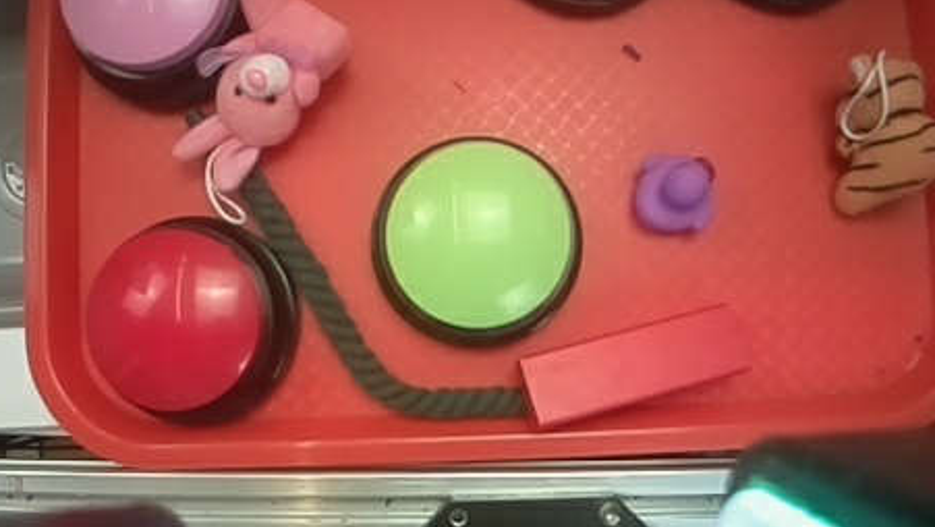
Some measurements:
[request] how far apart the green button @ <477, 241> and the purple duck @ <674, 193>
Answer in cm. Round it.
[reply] 8cm
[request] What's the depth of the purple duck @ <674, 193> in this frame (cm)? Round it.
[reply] 27cm
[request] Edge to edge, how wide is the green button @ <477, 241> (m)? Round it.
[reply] 0.08m
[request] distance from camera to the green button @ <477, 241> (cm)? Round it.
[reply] 26cm
